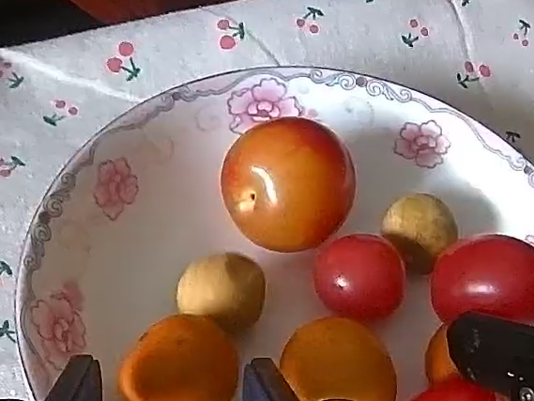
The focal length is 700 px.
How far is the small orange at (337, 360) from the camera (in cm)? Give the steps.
Physical size ≈ 3.1 cm
Endpoints: (281, 356), (392, 365)
Size in pixels = √((392 - 281)² + (365 - 356)²) = 111 px
Distance = focal length × physical size / size in pixels = 700 × 3.1 / 111 = 19.5 cm
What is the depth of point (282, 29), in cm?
29.1
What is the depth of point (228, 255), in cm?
20.6
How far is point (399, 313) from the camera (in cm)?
21.5
